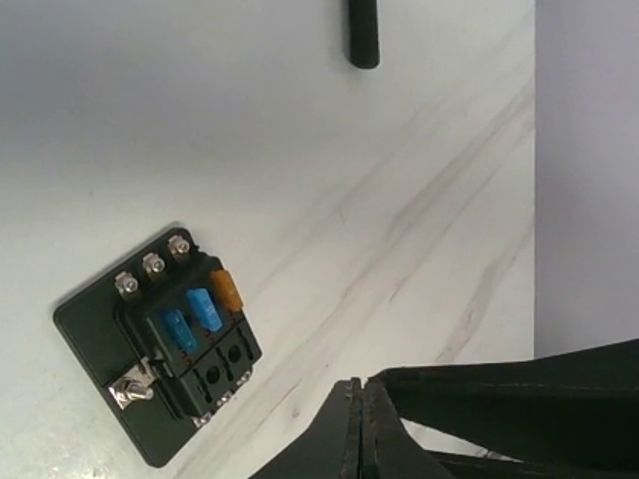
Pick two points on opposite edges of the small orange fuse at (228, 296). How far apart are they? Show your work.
Actual size ≈ 1.9 cm
Endpoints: (217, 271), (235, 311)
Size in pixels = √((235 − 217)² + (311 − 271)²) = 44 px
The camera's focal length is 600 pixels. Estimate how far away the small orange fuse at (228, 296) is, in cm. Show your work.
Distance = focal length × actual size ÷ size in pixels = 600 × 1.9 ÷ 44 = 25.9 cm
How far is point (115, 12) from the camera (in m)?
0.23
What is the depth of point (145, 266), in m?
0.25
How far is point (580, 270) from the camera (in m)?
0.66
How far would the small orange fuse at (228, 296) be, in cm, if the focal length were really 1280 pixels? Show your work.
Distance = focal length × actual size ÷ size in pixels = 1280 × 1.9 ÷ 44 = 55.3 cm
